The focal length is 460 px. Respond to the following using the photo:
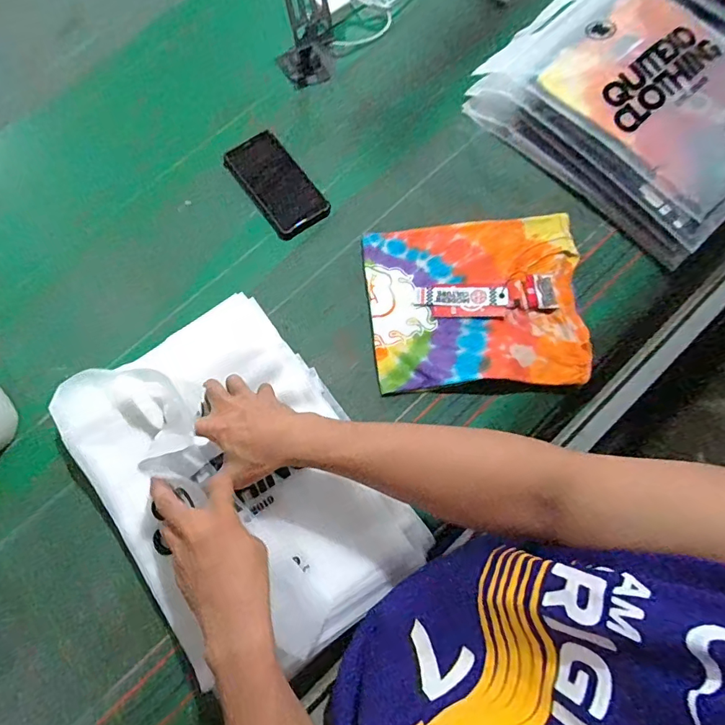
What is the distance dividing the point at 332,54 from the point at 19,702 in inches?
37.87

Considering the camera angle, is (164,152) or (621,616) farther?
(164,152)

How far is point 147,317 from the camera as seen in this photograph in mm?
610

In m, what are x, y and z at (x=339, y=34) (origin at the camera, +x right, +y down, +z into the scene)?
(-0.043, -0.501, 0.776)

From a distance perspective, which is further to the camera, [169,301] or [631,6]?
[631,6]

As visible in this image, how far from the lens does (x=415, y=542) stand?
0.513 m

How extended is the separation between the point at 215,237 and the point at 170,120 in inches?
8.57

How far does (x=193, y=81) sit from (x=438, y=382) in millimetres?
604

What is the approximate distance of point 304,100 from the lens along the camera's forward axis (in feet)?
2.388

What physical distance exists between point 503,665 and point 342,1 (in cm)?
88.9

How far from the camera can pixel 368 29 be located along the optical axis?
0.775 m

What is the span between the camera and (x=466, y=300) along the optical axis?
0.617m

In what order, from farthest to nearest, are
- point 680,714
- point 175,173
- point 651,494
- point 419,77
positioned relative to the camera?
point 419,77, point 175,173, point 651,494, point 680,714

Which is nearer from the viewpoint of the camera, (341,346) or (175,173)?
(341,346)

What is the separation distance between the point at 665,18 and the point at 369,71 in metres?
0.381

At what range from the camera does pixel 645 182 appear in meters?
0.627

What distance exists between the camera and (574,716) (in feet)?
0.804

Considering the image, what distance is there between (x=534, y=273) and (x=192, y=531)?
1.676ft

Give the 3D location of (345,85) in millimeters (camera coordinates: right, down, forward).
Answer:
(-32, -411, 749)

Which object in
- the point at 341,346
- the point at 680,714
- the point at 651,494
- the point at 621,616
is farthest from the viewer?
the point at 341,346

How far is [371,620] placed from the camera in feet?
1.489

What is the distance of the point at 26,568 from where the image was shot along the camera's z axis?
0.475 metres

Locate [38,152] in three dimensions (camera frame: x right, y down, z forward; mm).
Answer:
(-502, -322, 693)
